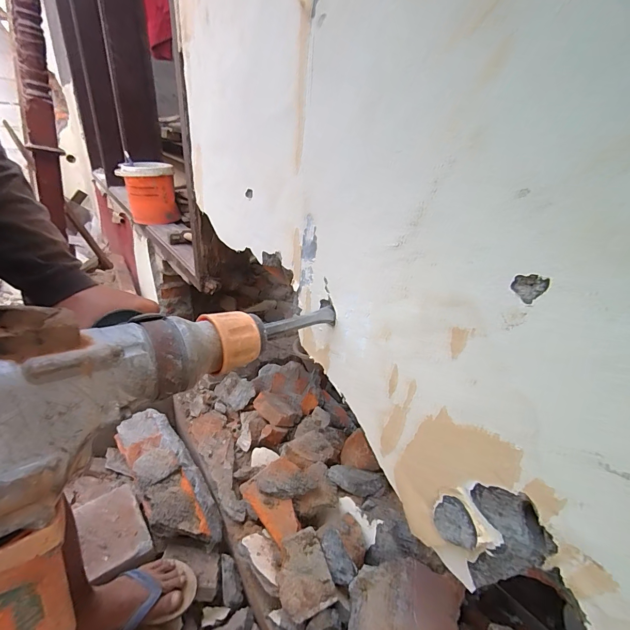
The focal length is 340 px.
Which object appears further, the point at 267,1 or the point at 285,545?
the point at 285,545

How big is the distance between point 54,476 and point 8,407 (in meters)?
0.047

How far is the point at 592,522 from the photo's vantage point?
22.8 centimetres

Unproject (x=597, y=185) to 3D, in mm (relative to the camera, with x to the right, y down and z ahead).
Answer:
(157, -72, 189)

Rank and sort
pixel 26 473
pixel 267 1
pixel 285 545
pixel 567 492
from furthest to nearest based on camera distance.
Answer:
pixel 285 545, pixel 267 1, pixel 567 492, pixel 26 473

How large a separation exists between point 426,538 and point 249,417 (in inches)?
25.19

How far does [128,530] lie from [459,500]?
807 mm

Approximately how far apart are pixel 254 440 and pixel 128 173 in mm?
1001

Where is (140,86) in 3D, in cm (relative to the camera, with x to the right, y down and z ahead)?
(-67.3, -88.2, 130.9)

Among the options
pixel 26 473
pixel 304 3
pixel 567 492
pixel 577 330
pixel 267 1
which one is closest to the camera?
pixel 26 473

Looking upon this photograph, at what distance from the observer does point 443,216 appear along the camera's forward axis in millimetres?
268

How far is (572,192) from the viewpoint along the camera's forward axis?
198 millimetres

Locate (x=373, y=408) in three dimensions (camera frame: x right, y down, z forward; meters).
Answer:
(0.068, 0.108, 0.394)

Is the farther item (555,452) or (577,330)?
(555,452)

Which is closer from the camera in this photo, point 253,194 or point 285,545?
point 253,194

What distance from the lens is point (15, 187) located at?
1.001 feet

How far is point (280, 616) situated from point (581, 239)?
27.78 inches

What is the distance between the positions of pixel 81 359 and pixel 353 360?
27.9 centimetres

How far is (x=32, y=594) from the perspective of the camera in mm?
198

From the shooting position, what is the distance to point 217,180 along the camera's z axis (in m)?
0.625

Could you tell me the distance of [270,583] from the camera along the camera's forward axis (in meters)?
0.603

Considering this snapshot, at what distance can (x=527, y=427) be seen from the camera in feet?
0.817

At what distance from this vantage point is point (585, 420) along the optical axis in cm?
21.7
